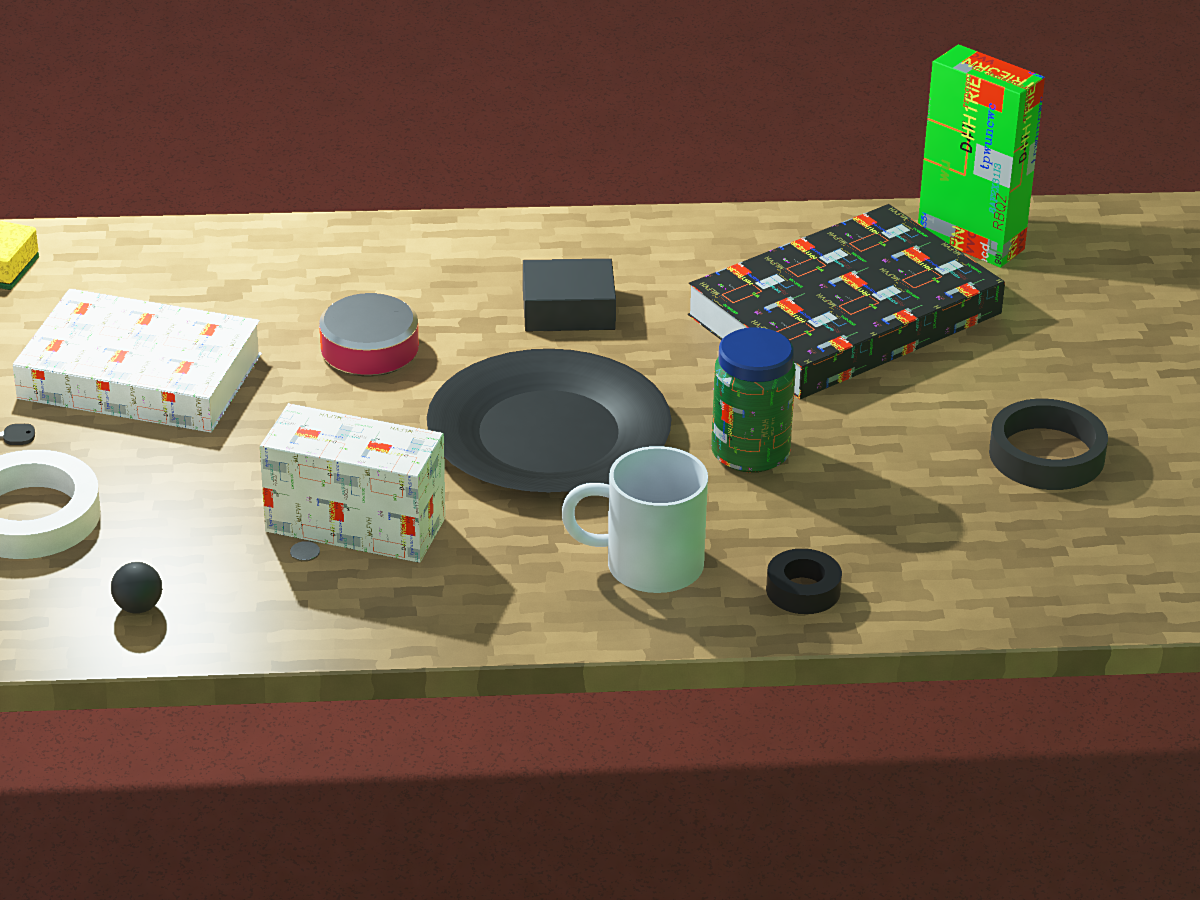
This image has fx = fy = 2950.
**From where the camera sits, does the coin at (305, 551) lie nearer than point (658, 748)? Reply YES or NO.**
YES

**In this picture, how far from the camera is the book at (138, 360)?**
approx. 2.49 m

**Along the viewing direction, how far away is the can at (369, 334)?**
approx. 2.52 m

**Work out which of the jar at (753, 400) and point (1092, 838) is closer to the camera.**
the jar at (753, 400)

